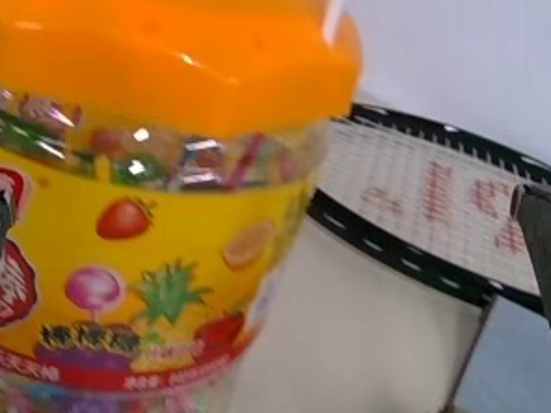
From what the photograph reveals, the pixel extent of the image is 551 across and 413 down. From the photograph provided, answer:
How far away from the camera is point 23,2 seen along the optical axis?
0.167 metres

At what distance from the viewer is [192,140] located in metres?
0.182

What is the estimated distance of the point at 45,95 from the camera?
16.9 centimetres

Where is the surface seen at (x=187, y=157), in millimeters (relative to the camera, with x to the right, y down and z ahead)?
(-22, -13, 184)

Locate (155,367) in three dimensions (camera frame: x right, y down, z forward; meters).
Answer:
(-0.036, 0.047, 0.220)

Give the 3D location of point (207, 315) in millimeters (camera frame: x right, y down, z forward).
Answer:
(-20, 32, 220)

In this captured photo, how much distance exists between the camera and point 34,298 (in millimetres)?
198

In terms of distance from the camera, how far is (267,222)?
213 mm

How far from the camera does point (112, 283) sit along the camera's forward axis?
0.648ft

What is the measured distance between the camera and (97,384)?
0.710 feet

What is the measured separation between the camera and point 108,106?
17.2cm

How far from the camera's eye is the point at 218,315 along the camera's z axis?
22.3 centimetres
